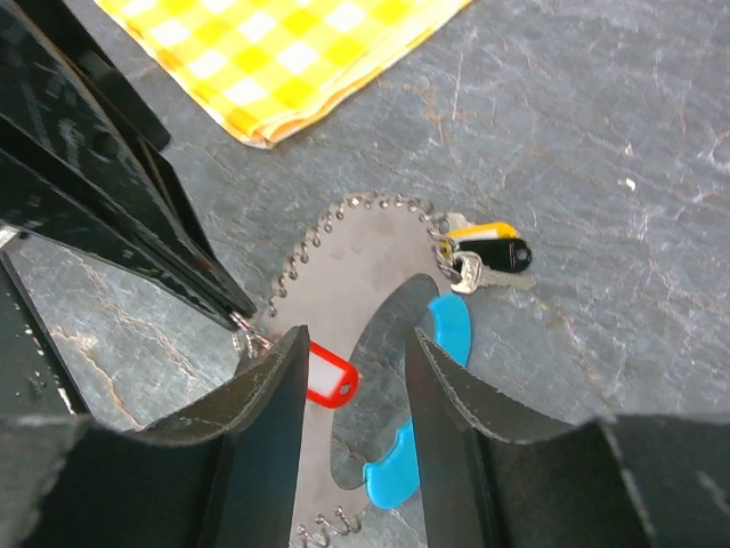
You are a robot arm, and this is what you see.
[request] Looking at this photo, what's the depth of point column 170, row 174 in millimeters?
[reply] 186
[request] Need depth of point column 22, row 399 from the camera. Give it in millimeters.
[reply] 278
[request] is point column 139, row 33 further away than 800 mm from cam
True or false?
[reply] False
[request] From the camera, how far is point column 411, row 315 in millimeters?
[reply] 267
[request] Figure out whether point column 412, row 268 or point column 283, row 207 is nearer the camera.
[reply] point column 412, row 268
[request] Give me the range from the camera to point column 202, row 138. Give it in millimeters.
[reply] 331
